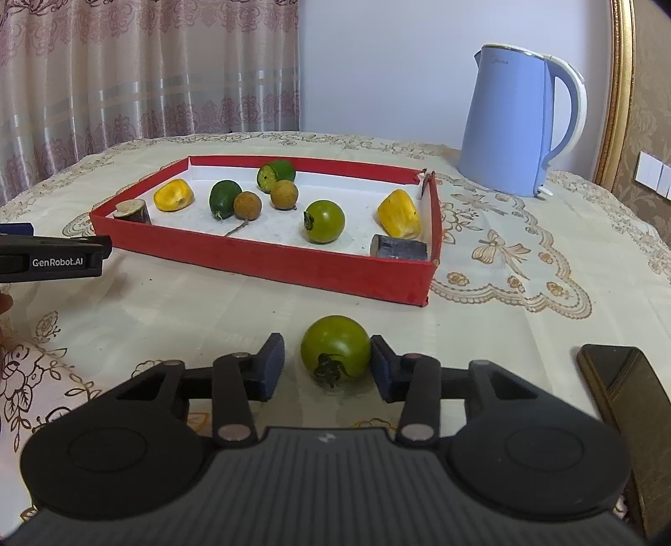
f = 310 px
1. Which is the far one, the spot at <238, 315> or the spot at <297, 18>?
The spot at <297, 18>.
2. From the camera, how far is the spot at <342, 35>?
104.1 centimetres.
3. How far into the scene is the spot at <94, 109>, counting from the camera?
71.3 centimetres.
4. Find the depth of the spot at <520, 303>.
20.4 centimetres.
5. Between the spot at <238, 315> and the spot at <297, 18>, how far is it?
142.6 centimetres.
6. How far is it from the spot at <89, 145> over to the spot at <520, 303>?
113.3 centimetres.
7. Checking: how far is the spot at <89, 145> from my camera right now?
73.6 centimetres.
